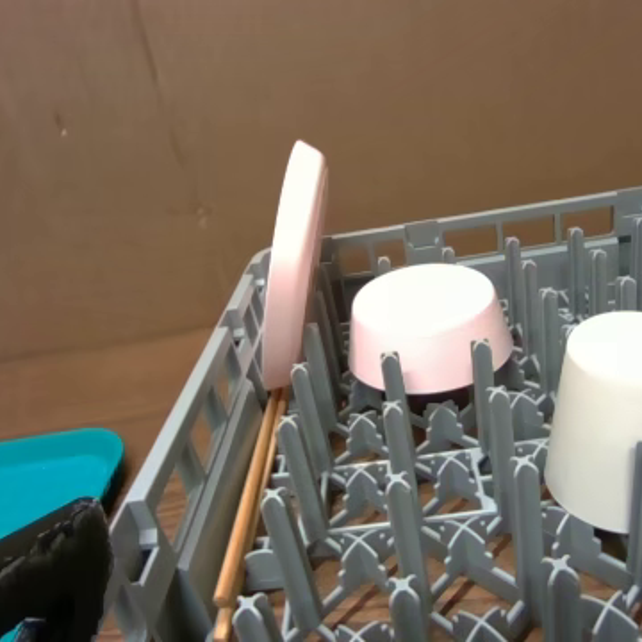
| the white cup at 632,382 axial distance ahead of gripper | 5.3 inches |
| TCP aim correction toward the chopstick at 229,587 | 2.9 inches left; 6.1 inches down |
| required lateral move for the pink bowl at 427,309 | right |
| axial distance tip to the chopstick at 229,587 | 4.8 inches |
